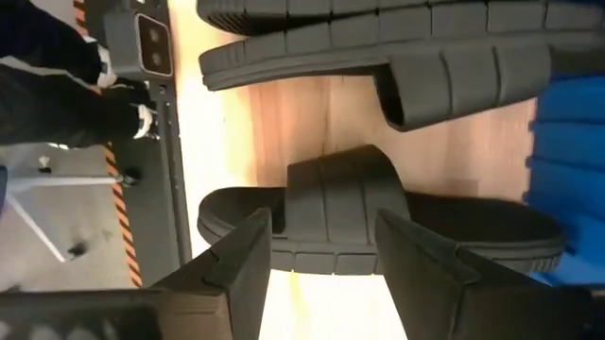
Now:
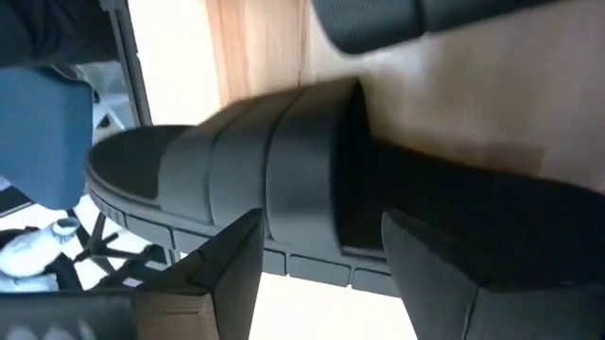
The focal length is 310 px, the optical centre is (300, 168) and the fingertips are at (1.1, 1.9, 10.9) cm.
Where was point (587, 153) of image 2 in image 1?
[500, 180]
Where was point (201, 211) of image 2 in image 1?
[322, 237]
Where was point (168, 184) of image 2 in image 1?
[296, 221]
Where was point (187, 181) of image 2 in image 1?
[311, 217]
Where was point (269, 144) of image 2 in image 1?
[363, 187]
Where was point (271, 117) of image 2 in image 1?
[349, 173]
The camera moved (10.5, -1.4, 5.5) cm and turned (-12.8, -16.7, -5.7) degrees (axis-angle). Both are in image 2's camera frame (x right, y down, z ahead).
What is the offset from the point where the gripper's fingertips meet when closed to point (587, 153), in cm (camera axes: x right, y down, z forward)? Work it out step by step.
Match in image 1: (500, 180)
Lens distortion: small
Corrected for the turn = (500, 180) rotated by (12.8, 16.7, 5.7) degrees = (667, 135)
Shift in x = 667 - 587 = 80 px
Pixels from centre = 667 - 300 = 367 px
Depth = (focal length * move right - pixels from centre * move ahead) / shift = (310 * 10.5 - 367 * 5.5) / 80 = (3255 - 2018.5) / 80 = 1236.5 / 80 = 15.5 cm
Right of the camera ≈ 14.5 cm
Down from the camera ≈ -0.8 cm
Offset = (right, down, depth) - fingertips = (14.5, -0.8, 15.5) - (1.1, 1.9, 10.9) = (13.4, -2.7, 4.6) cm
Would the fingertips close on that exact spot? no
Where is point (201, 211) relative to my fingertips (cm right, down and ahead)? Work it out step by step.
Match in image 1: (322, 237)
Lens distortion: small
Corrected for the turn = (322, 237) rotated by (12.8, 16.7, 5.7) degrees = (412, 175)
Shift in x = 412 - 201 = 211 px
Pixels from centre = 412 - 300 = 112 px
Depth = (focal length * move right - pixels from centre * move ahead) / shift = (310 * 10.5 - 112 * 5.5) / 211 = (3255 - 616) / 211 = 2639 / 211 = 12.5 cm
Right of the camera = (x - centre x) * depth / focal length = (201 - 300) * 12.5 / 310 = -4.0 cm
Down from the camera = (y - centre y) * depth / focal length = (211 - 168) * 12.5 / 310 = 1.7 cm
Offset = (right, down, depth) - fingertips = (-4.0, 1.7, 12.5) - (1.1, 1.9, 10.9) = (-5.1, -0.2, 1.6) cm
Would the fingertips close on that exact spot? no
